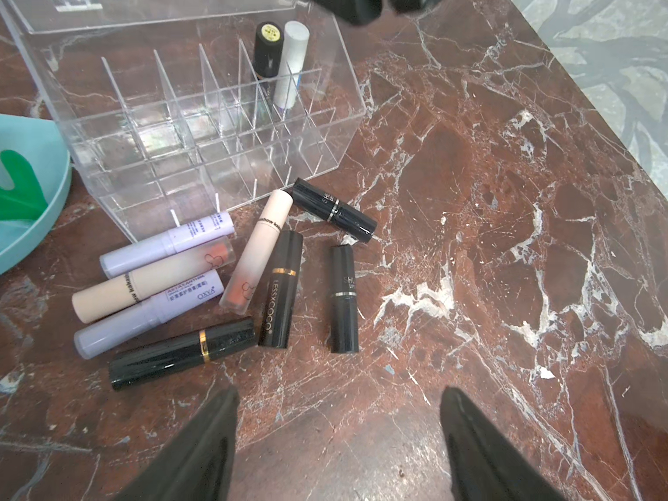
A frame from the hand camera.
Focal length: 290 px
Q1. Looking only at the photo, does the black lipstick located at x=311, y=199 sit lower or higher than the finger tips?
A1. Higher

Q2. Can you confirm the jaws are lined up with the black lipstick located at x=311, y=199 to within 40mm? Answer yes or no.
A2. Yes

